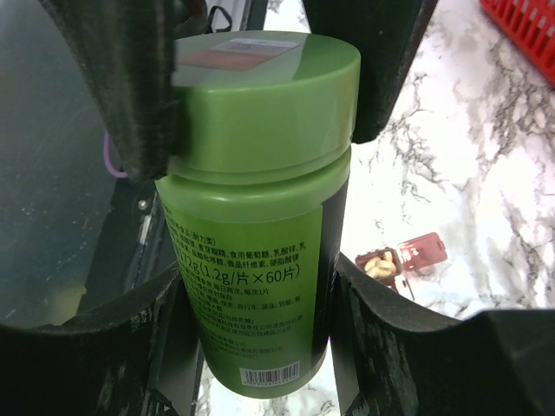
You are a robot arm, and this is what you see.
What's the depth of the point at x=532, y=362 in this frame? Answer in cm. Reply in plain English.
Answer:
The picture puts the point at x=532, y=362 at a depth of 3.2cm.
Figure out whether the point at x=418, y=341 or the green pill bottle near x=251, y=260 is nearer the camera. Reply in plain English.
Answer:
Between the green pill bottle near x=251, y=260 and the point at x=418, y=341, the one more in the foreground is the point at x=418, y=341.
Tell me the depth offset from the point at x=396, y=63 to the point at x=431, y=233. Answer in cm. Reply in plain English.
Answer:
Seen from the camera, the point at x=431, y=233 lies further off than the point at x=396, y=63 by about 24.1cm.
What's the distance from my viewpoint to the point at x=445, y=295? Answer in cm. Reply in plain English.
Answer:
The z-distance from the camera to the point at x=445, y=295 is 32.0cm.
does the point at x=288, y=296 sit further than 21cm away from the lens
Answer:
no
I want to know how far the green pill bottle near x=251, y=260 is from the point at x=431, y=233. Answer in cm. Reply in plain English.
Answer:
The direct distance between the green pill bottle near x=251, y=260 and the point at x=431, y=233 works out to 27.8cm.
